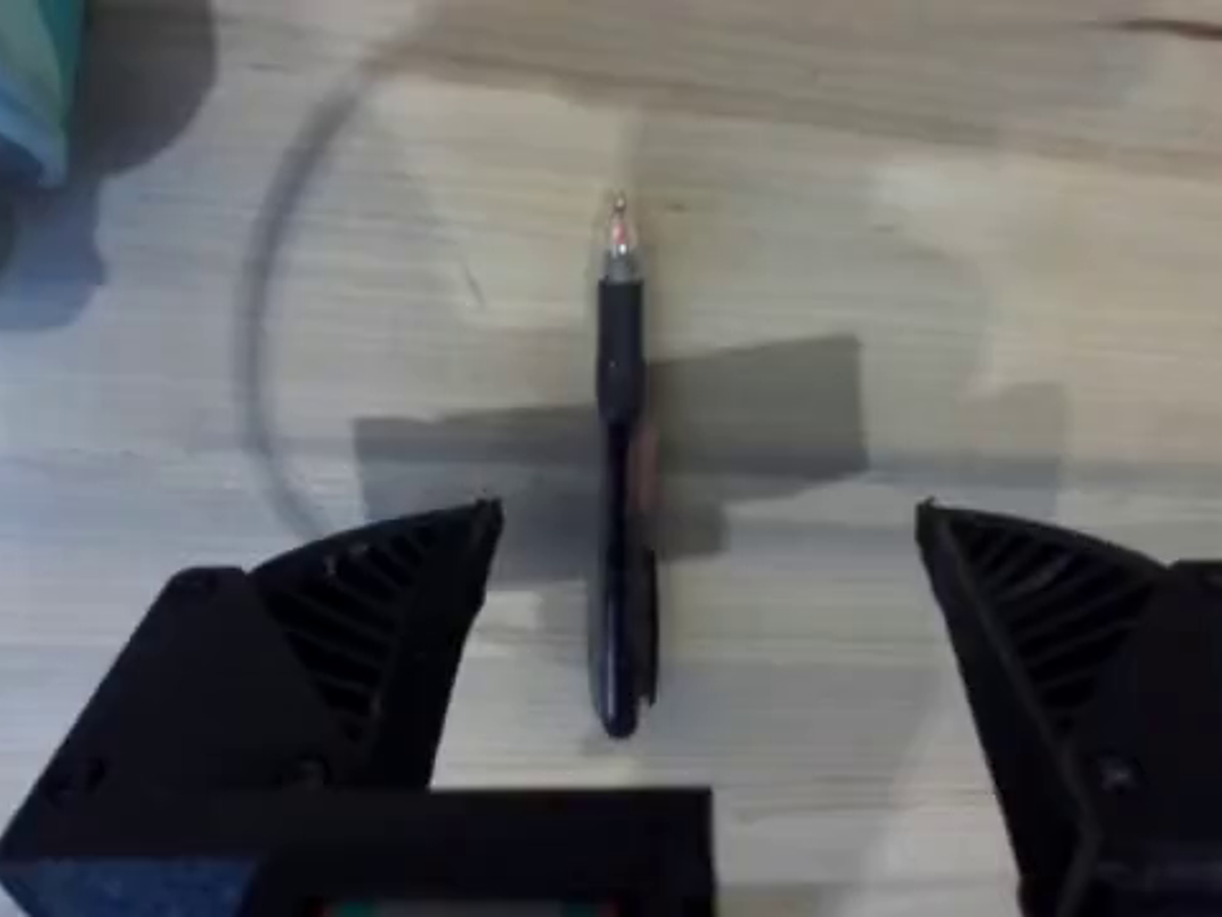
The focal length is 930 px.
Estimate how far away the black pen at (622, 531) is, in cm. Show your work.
Actual size ≈ 14.5 cm
Endpoints: (622, 197), (622, 737)
Size in pixels = 737 − 197 = 540 px
Distance from the camera = focal length × actual size / size in pixels = 930 × 14.5 / 540 = 25.0 cm
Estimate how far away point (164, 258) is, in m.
0.209
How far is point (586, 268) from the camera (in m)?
0.225
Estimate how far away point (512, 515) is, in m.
0.243
